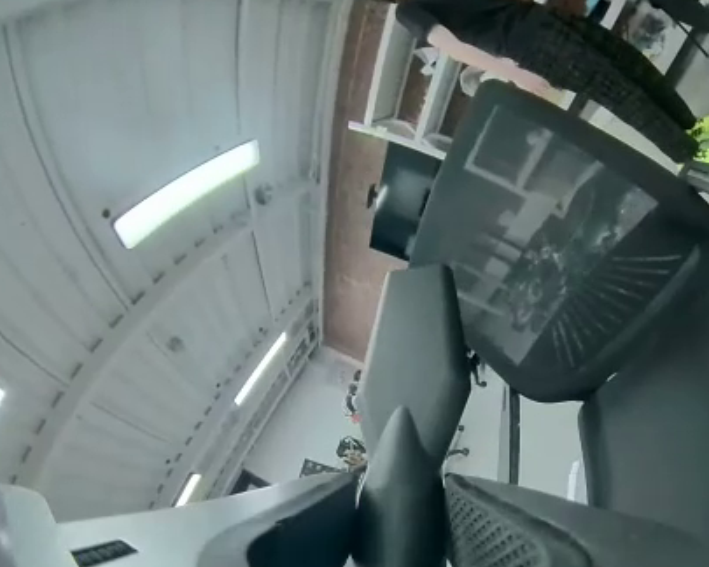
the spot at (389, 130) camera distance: 222.9 cm
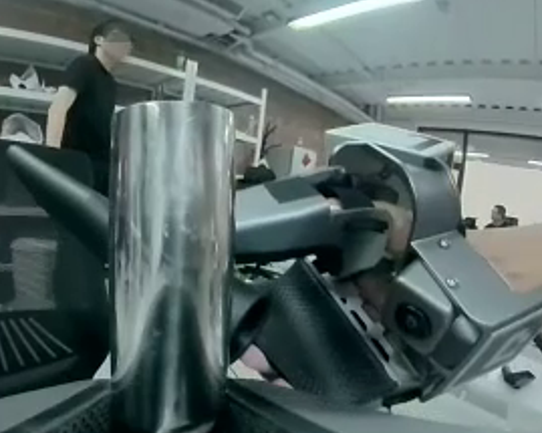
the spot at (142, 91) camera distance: 305.4 cm
